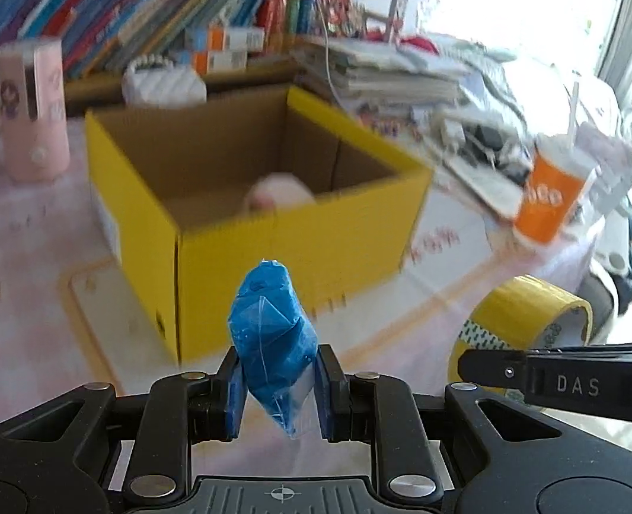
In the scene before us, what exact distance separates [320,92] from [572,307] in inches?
27.34

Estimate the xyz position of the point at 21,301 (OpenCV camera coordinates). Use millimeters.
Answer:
(-250, 39, 316)

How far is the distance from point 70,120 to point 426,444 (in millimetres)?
719

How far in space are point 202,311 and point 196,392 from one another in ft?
0.644

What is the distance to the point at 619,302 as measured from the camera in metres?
1.081

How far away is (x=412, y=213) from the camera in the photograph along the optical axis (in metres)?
0.395

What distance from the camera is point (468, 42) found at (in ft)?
5.135

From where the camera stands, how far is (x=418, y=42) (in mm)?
1011

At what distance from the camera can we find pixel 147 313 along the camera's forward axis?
1.120 feet

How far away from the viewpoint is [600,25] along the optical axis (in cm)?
243.1

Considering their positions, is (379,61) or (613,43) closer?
(379,61)

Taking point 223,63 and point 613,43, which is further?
point 613,43

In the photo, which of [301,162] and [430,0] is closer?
[301,162]

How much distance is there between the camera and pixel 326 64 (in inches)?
29.16

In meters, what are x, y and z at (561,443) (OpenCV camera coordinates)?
(0.045, 0.034, 0.067)

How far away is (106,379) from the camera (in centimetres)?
28.4

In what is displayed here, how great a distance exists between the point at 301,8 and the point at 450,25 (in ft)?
2.920
